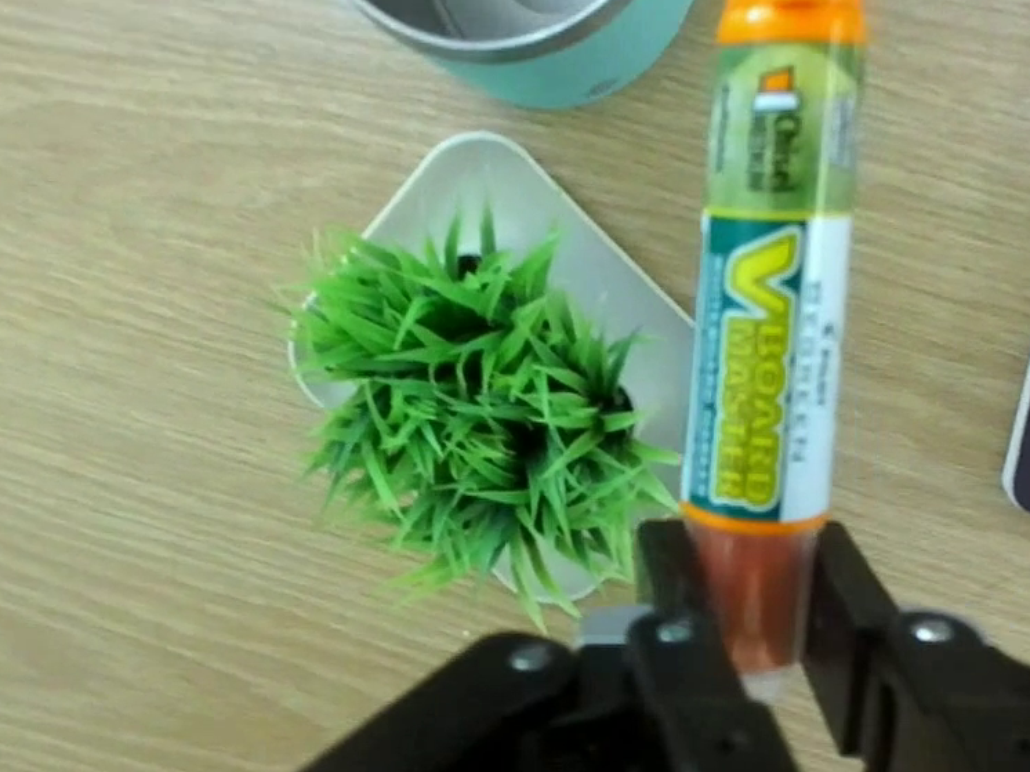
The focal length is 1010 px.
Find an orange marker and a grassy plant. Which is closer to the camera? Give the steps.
Orange marker: at (791, 36), depth ≈ 13.4 cm
Grassy plant: at (485, 453), depth ≈ 27.5 cm
Comparison: 13.4 < 27.5
Answer: orange marker
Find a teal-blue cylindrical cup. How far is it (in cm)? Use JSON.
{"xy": [570, 39], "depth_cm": 22.9}
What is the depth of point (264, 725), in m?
0.405
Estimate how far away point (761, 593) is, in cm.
15.4
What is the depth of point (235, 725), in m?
0.408
